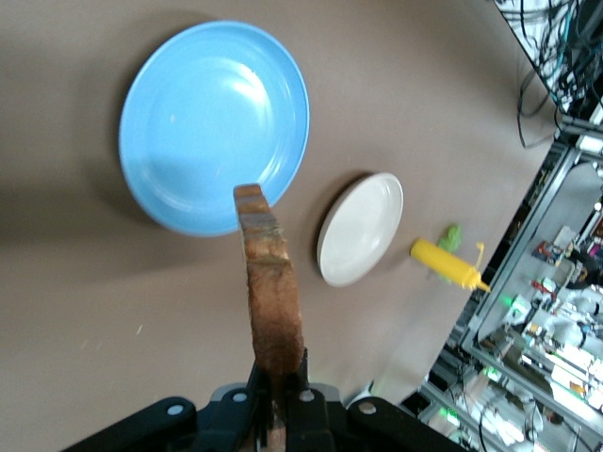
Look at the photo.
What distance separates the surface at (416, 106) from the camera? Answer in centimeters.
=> 59.1 centimetres
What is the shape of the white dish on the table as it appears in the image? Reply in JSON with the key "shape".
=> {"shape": "oval"}
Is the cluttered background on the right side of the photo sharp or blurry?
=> Somewhat blurry
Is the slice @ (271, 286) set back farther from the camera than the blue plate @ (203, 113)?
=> no
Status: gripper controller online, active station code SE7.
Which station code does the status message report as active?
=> The active station code is SE7.
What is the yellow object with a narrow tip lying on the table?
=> It looks like a yellow squeeze bottle, like one for mustard.
